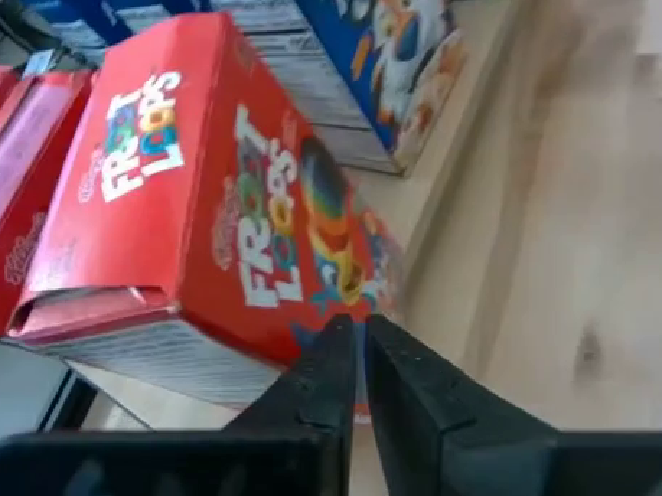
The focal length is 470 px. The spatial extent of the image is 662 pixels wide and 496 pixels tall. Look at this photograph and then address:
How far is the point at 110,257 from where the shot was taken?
0.08m

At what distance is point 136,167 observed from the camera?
0.09 metres

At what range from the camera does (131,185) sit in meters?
0.09

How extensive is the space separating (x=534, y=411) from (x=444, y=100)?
0.14 m

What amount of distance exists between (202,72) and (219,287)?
45 millimetres

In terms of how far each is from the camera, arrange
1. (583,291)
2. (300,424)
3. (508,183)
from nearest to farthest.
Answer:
1. (300,424)
2. (583,291)
3. (508,183)

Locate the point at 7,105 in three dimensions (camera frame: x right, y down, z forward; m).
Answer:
(-0.092, -0.040, 0.129)

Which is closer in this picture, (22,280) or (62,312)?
(62,312)

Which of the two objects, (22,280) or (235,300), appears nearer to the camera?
(235,300)

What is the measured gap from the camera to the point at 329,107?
0.18 metres

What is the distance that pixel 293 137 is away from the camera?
12.2 centimetres

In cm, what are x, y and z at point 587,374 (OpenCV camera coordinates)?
(10.0, 4.9, 18.4)

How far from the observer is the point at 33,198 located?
116mm

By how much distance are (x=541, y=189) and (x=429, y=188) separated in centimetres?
6.2

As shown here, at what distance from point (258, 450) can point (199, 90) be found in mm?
78

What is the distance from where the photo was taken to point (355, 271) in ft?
0.47

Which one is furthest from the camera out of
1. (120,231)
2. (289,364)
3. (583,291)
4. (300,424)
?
(583,291)

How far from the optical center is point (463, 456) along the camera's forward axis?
0.05 meters

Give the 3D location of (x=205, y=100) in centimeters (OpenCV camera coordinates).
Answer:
(-2.5, -2.9, 9.2)

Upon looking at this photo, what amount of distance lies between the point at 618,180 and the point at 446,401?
0.19 meters

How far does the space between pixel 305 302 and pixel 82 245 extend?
5.0 centimetres

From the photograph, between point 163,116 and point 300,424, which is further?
point 163,116

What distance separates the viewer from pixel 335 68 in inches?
6.18
